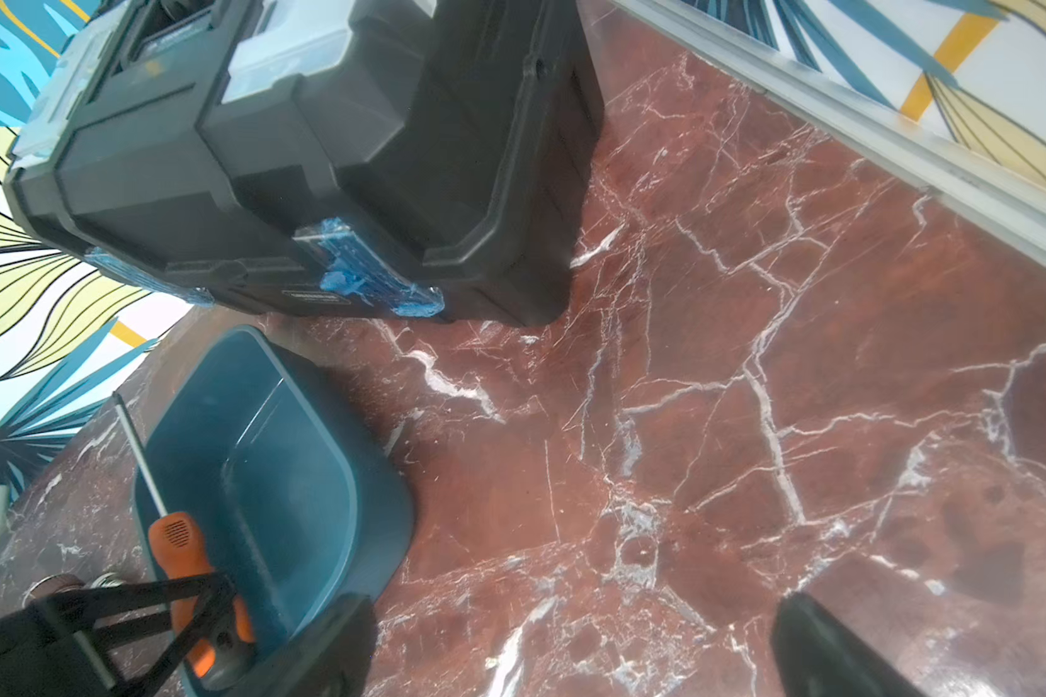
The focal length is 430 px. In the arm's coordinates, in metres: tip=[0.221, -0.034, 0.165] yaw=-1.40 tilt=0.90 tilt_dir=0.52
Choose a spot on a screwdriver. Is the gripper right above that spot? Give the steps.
Screwdriver: pixel (213, 667)
Where the gripper would land: (686, 575)
Gap right in the image ~ -0.261 m
Gap up in the image ~ -0.049 m
Image right, in the arm's axes = (cos(yaw), sin(yaw)) = (cos(-1.40), sin(-1.40)) = (0.170, -0.985)
Image up, in the arm's axes = (-sin(yaw), cos(yaw)) = (0.985, 0.170)
Move = gap right * image right + gap up * image up = -0.261 * (0.170, -0.985) + (-0.049) * (0.985, 0.170) = (-0.093, 0.249) m
New position = tip + move = (0.221, -0.034) + (-0.093, 0.249) = (0.128, 0.215) m
Length of the move = sqrt((-0.093)**2 + 0.249**2) = 0.266 m
Lined up (within 0.02 m)? 0.266 >= 0.02, so no
